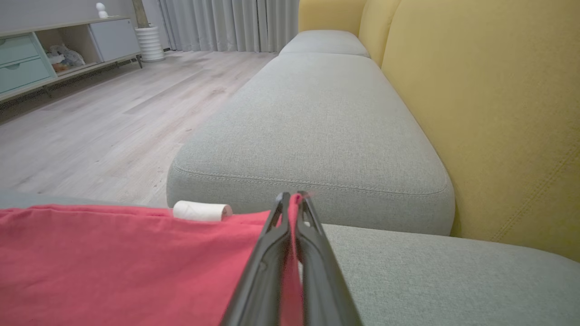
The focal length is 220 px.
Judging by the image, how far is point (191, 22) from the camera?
9.854ft

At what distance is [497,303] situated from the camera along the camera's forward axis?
19.4 cm

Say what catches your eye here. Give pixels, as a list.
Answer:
- white tag [202,210]

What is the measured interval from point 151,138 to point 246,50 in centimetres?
252.1

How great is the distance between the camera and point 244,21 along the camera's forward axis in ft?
9.557

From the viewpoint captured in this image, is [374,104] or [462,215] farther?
[374,104]

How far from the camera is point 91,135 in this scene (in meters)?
1.220

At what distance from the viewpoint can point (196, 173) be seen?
1.338ft

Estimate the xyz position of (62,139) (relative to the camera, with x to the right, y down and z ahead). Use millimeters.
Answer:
(-1271, -235, 1195)

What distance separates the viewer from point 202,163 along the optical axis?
1.361 feet

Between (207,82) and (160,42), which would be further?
(160,42)

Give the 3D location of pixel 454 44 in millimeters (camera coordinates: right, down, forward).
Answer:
(368, -306, 483)

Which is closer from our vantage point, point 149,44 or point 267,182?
point 267,182

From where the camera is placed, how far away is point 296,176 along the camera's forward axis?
1.272 ft

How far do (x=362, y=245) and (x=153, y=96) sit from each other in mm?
1980

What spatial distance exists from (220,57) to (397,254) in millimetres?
3229

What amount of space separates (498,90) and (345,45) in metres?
1.287

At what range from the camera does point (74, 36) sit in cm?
184.7
